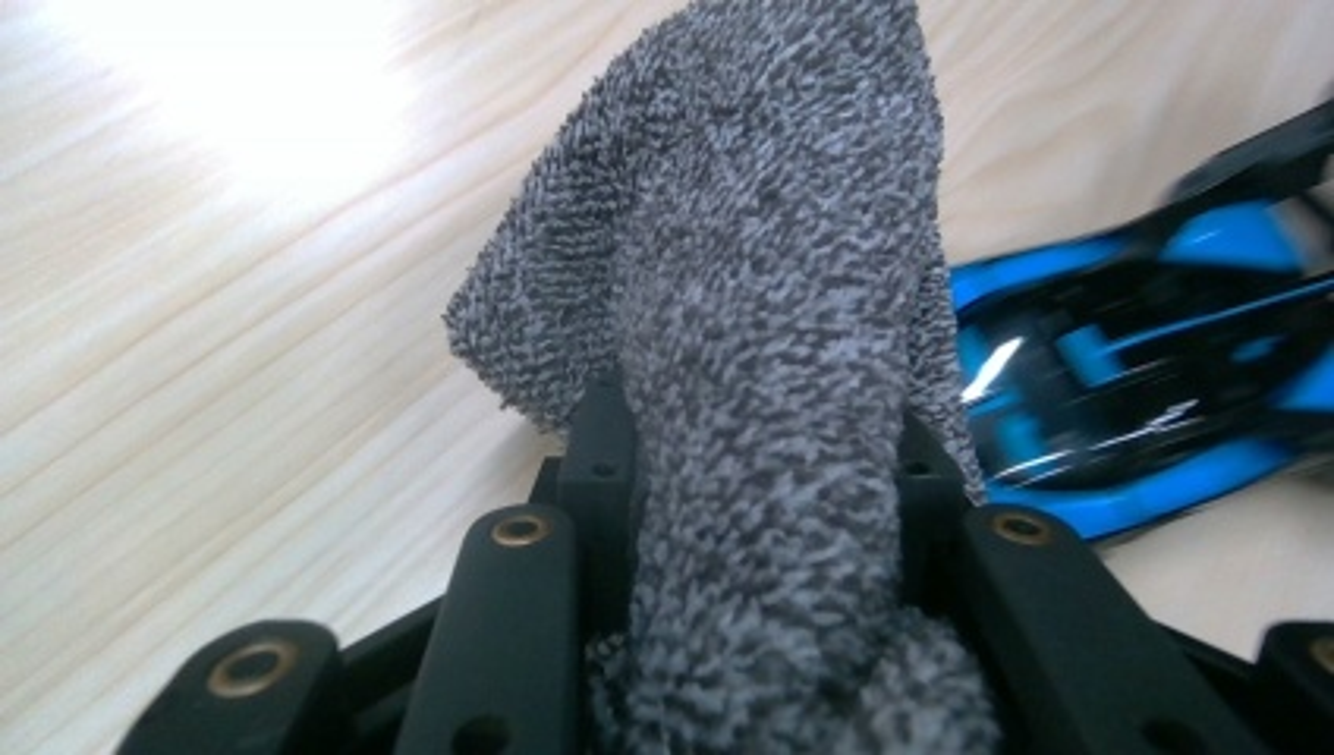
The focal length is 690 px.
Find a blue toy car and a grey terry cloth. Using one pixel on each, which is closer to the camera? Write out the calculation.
Blue toy car: pixel (1146, 331), depth ≈ 13.2 cm
Grey terry cloth: pixel (709, 259), depth ≈ 7.5 cm
Comparison: 7.5 < 13.2
Closer: grey terry cloth
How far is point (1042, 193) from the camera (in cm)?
19.7
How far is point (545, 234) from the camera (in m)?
0.093
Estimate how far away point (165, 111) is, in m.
0.178
